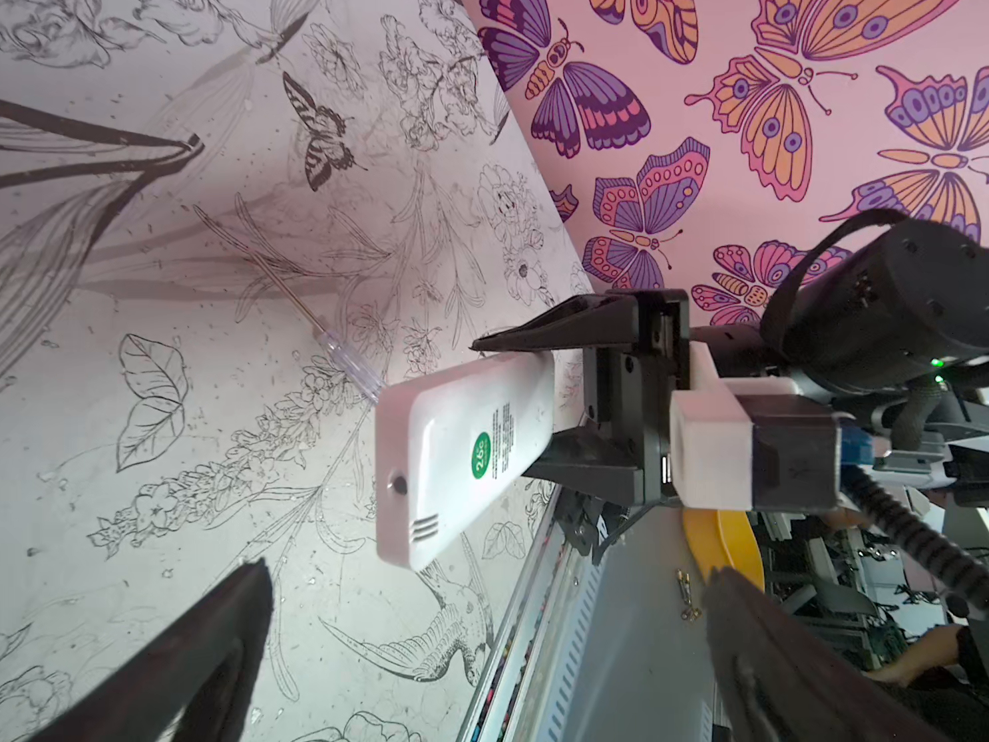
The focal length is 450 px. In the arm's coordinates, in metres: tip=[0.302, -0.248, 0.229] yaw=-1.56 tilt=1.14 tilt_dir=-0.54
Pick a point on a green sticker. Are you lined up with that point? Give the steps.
Green sticker: at (482, 450)
Spot straight below the gripper: (154, 574)
Error right in the image: about 0.043 m
Error up in the image: about 0.040 m
Image right, in the arm's axes = (cos(yaw), sin(yaw)) = (cos(-1.56), sin(-1.56)) = (0.011, -1.000)
Image up, in the arm's axes = (-sin(yaw), cos(yaw)) = (1.000, 0.011)
Move = error right * image right + error up * image up = 0.043 * (0.011, -1.000) + 0.040 * (1.000, 0.011) = (0.040, -0.043) m
Target = tip + move = (0.302, -0.248) + (0.040, -0.043) = (0.342, -0.291) m
Length of the move = sqrt(0.040^2 + (-0.043)^2) = 0.059 m
Lined up (within 0.02 m)? 0.059 >= 0.02, so no
